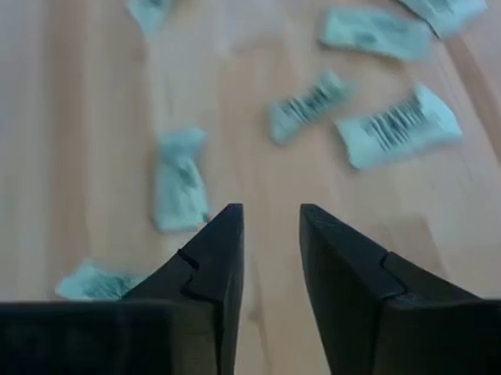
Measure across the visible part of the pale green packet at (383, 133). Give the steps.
Real span ≈ 5.9 cm
Opposite edges: (346, 148), (449, 108)
Apparent span = √((449 − 346)² + (148 − 108)²) = 110 px
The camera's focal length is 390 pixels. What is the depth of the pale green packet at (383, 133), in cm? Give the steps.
Depth = focal length × real span / apparent span = 390 × 5.9 / 110 = 20.9 cm
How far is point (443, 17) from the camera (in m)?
0.22
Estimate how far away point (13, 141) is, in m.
0.25
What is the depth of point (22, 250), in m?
0.22
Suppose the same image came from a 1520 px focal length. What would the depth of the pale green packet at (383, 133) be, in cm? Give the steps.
Depth = focal length × real span / apparent span = 1520 × 5.9 / 110 = 81.5 cm
